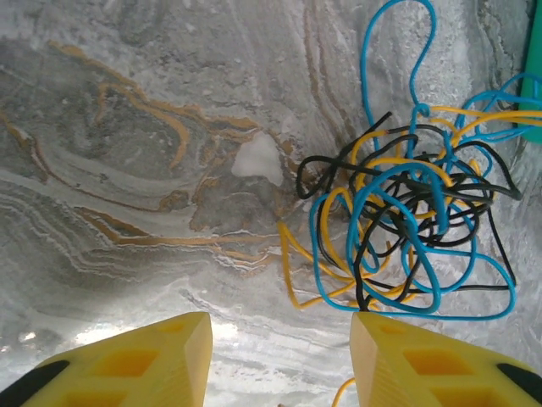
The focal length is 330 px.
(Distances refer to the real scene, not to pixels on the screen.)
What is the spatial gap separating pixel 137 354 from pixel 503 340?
0.992 feet

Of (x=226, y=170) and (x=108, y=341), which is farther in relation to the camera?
(x=226, y=170)

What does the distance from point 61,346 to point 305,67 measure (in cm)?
12.3

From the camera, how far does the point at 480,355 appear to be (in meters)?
0.065

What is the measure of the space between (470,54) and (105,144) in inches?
7.18

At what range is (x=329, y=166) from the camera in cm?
13.8

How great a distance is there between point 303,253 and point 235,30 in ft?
0.282

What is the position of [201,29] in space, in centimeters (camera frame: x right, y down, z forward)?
(-2.3, -5.4, 10.2)

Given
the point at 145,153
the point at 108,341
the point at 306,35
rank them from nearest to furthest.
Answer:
the point at 108,341 → the point at 145,153 → the point at 306,35

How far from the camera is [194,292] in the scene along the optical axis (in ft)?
0.386

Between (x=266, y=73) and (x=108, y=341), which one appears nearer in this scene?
(x=108, y=341)

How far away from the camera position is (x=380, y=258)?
0.547 ft

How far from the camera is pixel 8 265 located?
0.288ft

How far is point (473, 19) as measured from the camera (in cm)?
17.0

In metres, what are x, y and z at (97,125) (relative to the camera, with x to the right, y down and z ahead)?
(-0.050, -0.022, 0.093)

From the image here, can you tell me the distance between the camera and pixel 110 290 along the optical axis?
0.337 ft

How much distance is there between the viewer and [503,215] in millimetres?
227
